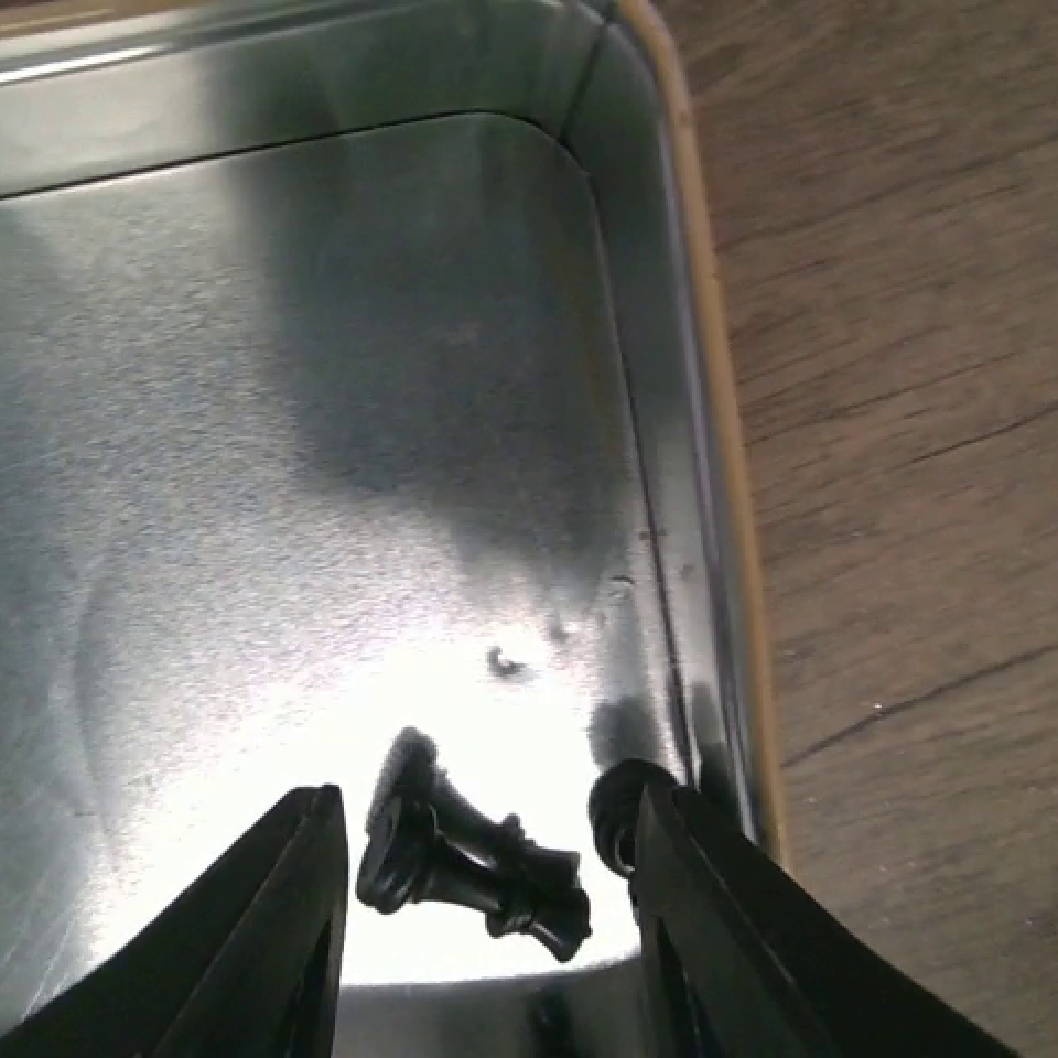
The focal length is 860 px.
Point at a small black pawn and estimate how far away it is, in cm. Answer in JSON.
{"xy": [415, 865], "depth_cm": 14.2}
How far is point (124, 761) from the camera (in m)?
0.151
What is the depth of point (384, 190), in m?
0.139
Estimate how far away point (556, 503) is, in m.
0.146
